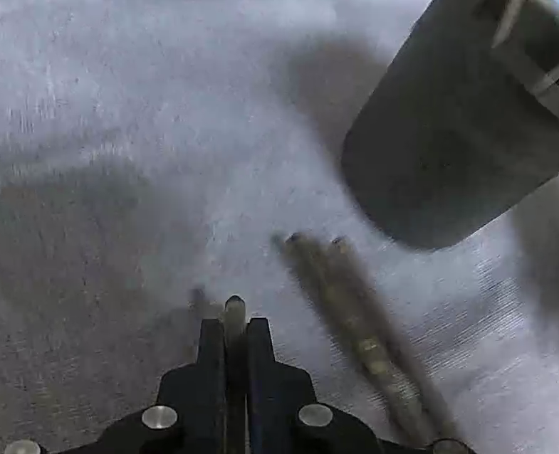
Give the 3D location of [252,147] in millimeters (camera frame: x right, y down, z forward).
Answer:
(-11, -33, 181)

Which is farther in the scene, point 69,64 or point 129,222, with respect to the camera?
point 69,64

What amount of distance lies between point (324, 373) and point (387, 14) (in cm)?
22.7

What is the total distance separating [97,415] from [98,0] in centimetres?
19.9

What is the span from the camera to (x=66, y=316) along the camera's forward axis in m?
0.130

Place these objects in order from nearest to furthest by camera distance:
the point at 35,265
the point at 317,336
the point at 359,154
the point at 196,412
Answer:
the point at 196,412, the point at 35,265, the point at 317,336, the point at 359,154

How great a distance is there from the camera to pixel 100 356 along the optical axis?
0.422 ft

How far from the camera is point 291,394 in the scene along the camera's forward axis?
0.090m

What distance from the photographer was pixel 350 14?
24.6cm

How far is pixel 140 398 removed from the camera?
127mm

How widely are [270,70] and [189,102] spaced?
0.047 metres

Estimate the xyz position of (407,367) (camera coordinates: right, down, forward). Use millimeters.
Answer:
(50, 54, 159)

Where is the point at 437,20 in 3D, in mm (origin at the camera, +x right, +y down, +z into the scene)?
(51, -63, 120)

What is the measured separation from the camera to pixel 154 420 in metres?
0.076

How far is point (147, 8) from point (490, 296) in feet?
0.728

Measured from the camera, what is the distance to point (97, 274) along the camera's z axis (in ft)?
0.458

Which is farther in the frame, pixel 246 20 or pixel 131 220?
pixel 246 20

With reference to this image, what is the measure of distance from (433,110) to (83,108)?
13.6 centimetres

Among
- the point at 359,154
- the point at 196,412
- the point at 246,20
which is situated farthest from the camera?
the point at 246,20

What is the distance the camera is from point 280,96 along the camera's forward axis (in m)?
0.198

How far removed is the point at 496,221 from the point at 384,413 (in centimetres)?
11.7

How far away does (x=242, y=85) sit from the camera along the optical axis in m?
0.195

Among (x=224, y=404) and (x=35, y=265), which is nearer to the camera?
(x=224, y=404)
